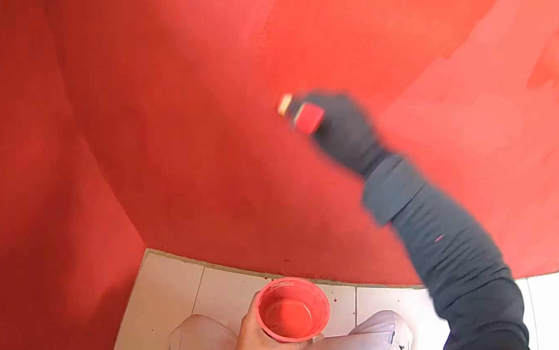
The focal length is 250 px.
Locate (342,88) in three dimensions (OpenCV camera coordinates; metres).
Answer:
(0.101, -0.139, 0.382)

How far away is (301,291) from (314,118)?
8.69 inches

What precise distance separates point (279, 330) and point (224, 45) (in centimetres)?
43.2

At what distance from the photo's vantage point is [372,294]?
2.826ft

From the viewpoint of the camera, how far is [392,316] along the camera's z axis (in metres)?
0.561

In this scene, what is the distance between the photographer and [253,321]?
0.938ft

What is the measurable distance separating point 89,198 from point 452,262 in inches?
30.83

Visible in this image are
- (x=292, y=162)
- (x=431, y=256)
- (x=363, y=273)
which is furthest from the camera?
(x=363, y=273)

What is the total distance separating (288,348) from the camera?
26.4cm

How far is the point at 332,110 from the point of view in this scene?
0.287 meters

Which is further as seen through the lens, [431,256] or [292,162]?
[292,162]

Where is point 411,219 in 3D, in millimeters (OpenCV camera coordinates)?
(157, 51, 268)

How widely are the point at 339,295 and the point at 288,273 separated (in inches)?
8.74

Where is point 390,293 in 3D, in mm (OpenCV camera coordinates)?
(446, 467, 867)

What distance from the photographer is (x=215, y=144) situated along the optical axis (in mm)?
508

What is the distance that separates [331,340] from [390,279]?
44.5cm

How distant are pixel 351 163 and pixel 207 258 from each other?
742 millimetres

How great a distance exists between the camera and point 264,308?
302mm

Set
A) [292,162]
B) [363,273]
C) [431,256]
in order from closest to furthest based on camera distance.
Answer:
[431,256]
[292,162]
[363,273]

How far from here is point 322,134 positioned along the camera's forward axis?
0.296m

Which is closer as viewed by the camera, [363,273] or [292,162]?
[292,162]

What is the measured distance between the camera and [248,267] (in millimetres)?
876
